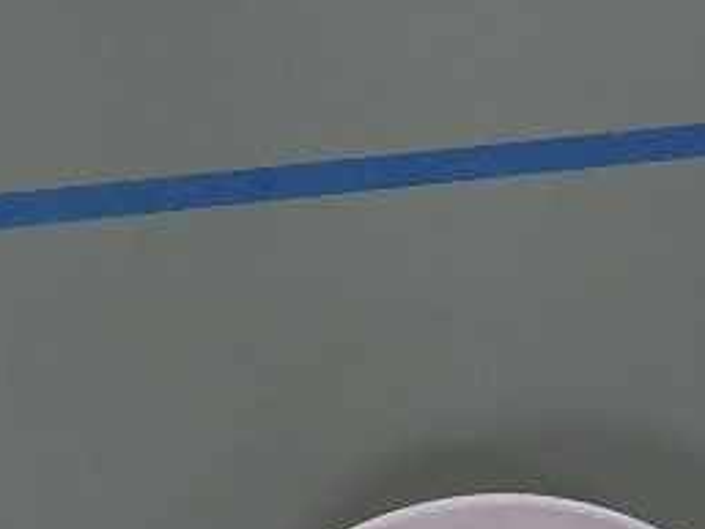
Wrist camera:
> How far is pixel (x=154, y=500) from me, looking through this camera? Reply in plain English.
The camera is separated from pixel (x=154, y=500) by 37.9 cm.
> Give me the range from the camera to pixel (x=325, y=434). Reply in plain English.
The photo places pixel (x=325, y=434) at a depth of 37.8 cm.
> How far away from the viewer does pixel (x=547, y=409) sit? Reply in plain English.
The photo places pixel (x=547, y=409) at a depth of 37.6 cm.
